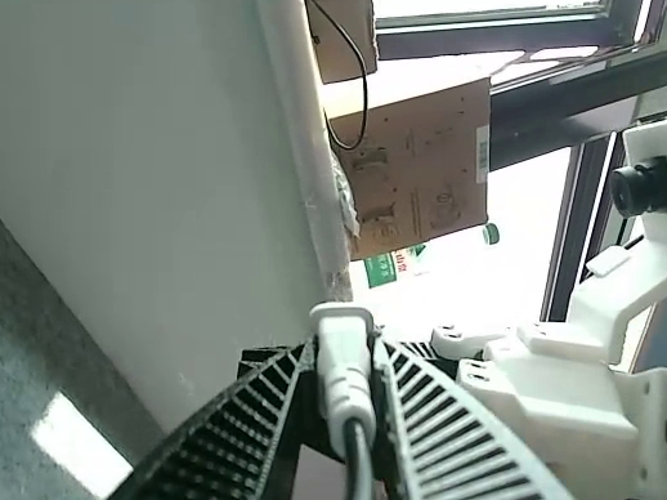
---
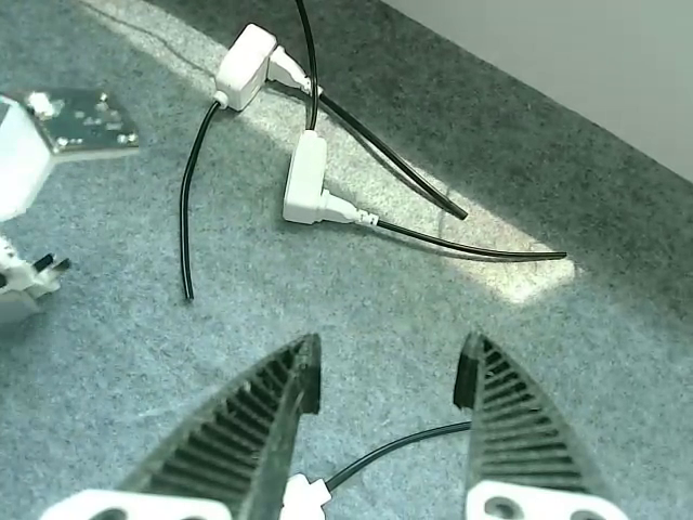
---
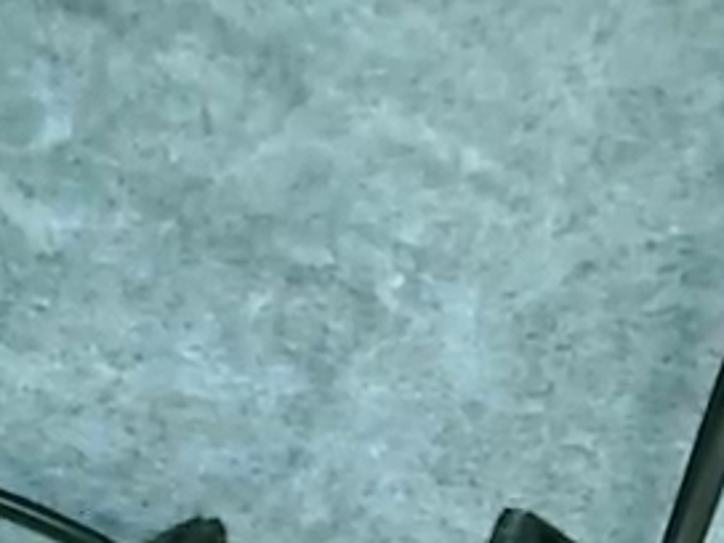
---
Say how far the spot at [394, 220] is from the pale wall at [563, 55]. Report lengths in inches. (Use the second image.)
Going straight from the spot at [394, 220] to the pale wall at [563, 55] covers 6.2 inches.
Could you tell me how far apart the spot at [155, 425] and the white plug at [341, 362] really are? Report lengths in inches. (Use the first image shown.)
Measured point to point, the spot at [155, 425] and the white plug at [341, 362] are 24.0 inches apart.
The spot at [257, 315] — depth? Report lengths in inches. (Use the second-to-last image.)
The z-distance from the camera to the spot at [257, 315] is 11.4 inches.
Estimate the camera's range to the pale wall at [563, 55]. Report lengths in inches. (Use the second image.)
Measured from the camera, the pale wall at [563, 55] is 12.8 inches away.
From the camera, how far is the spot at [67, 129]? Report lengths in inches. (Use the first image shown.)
The range from the camera to the spot at [67, 129] is 17.3 inches.
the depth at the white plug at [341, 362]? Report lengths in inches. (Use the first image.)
From the lens, the white plug at [341, 362] is about 5.0 inches away.
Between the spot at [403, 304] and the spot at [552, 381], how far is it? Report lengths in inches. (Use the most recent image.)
The distance from the spot at [552, 381] to the spot at [403, 304] is 0.9 inches.
